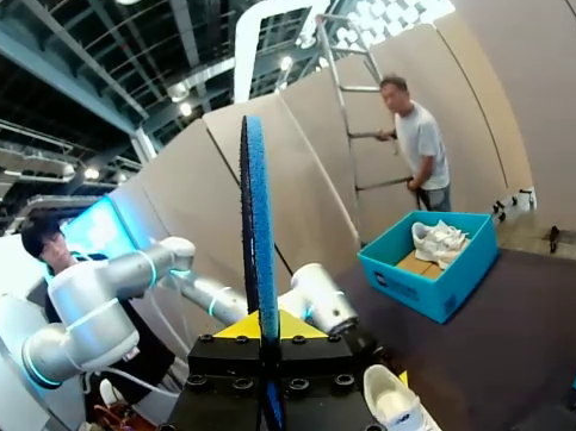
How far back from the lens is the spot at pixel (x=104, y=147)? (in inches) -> The camera sees the spot at pixel (x=104, y=147) at a depth of 195.1 inches.
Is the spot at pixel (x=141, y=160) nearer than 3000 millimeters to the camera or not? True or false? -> false
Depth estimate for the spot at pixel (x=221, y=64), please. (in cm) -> In camera coordinates, the spot at pixel (x=221, y=64) has a depth of 462.8 centimeters.
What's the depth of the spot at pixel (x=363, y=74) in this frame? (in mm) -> The distance between the lens and the spot at pixel (x=363, y=74) is 1835 millimeters.
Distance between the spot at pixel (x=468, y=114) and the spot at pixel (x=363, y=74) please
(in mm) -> From the spot at pixel (x=468, y=114) to the spot at pixel (x=363, y=74) it is 1012 millimeters.
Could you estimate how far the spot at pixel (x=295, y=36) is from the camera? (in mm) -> Seen from the camera, the spot at pixel (x=295, y=36) lies at a depth of 4695 millimeters.
